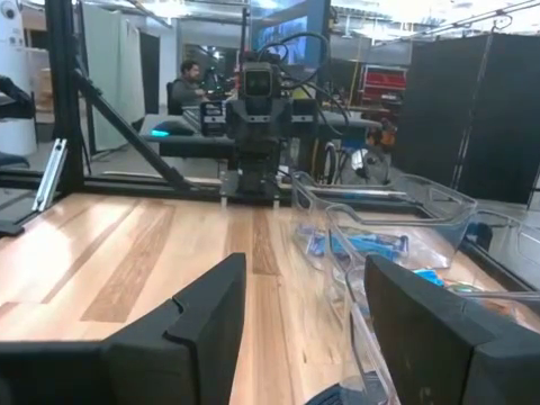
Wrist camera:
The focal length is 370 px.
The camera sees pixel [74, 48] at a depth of 68.6 cm.
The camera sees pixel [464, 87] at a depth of 365.8 cm.
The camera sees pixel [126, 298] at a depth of 41.6 cm.
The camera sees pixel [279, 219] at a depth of 69.8 cm.
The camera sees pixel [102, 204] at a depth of 69.4 cm.
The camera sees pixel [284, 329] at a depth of 39.1 cm.
